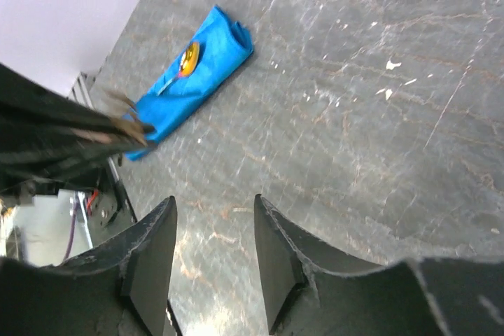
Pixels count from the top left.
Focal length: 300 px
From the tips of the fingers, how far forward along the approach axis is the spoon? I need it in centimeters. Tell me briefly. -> About 29.4cm along the axis.
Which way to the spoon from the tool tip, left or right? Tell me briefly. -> My answer: left.
